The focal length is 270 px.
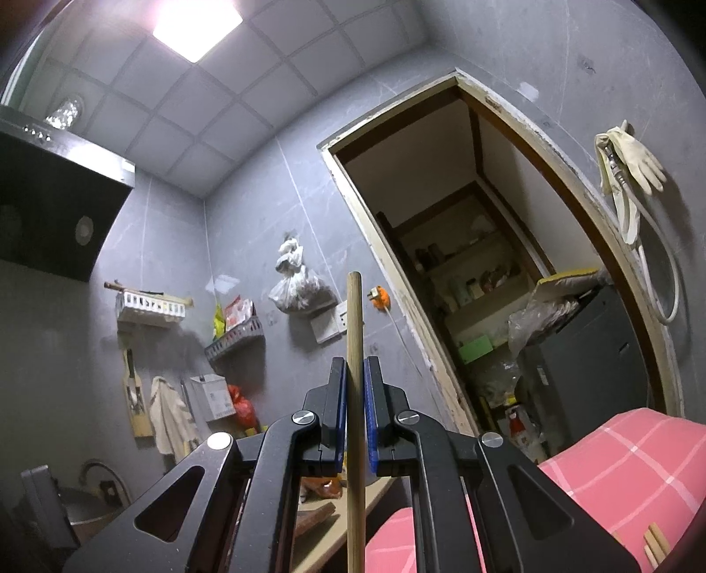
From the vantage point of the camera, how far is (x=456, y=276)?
2009 millimetres

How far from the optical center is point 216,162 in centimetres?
125.0

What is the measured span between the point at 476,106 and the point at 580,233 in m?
0.757

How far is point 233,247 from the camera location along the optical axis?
3.863ft

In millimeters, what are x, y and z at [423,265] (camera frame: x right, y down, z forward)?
(583, -229, 2100)

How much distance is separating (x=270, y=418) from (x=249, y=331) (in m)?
0.343

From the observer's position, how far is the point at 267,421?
36.16 inches

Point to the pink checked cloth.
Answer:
[627, 467]

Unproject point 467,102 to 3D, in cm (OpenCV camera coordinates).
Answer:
(53.1, -87.4, 91.7)

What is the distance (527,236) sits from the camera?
5.272ft

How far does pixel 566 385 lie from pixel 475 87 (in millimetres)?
1273

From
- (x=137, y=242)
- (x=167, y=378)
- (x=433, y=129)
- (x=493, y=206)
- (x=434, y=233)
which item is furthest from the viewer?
(x=434, y=233)

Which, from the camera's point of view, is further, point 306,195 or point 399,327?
point 306,195

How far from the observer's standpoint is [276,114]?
3.738 ft

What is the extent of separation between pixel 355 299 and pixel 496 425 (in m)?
1.884

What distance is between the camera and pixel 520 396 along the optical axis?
1367 millimetres

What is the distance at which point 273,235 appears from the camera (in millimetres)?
1068

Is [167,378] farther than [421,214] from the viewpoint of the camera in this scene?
No
